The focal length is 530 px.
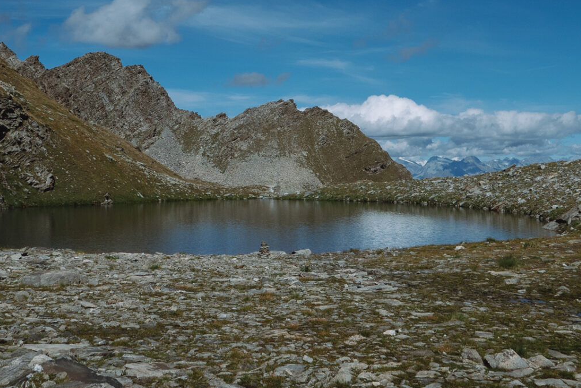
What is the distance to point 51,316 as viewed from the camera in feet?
53.3

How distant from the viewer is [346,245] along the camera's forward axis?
61213 mm

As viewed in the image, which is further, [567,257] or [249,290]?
[567,257]

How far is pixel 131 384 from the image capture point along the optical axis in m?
10.8

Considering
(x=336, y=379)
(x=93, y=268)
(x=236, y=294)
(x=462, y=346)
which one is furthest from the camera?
(x=93, y=268)

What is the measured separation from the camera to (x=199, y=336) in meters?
15.1

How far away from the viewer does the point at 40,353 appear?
1219 cm

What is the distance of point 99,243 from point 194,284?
39.6 m

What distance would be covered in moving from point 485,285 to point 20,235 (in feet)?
193

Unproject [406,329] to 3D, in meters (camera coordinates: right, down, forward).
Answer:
(3.32, 3.87, 16.24)

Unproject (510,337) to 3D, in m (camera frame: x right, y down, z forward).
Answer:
(6.00, 3.86, 15.49)

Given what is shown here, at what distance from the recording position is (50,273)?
22.5 meters

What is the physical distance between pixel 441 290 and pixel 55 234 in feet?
184

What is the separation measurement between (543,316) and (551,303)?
253 cm

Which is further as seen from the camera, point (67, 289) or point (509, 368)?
point (67, 289)

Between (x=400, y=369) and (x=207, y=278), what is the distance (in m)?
14.7

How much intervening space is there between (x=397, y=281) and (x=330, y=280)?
10.4ft

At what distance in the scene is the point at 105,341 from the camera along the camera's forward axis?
46.1 ft

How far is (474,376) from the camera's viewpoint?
1232 centimetres

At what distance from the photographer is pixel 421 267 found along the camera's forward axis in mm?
30318

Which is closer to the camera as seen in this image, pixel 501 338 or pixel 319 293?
pixel 501 338

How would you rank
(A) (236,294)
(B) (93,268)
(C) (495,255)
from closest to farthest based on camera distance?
(A) (236,294) → (B) (93,268) → (C) (495,255)

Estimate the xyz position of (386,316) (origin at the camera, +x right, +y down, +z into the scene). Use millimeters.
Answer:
(3075, 3914, 18064)
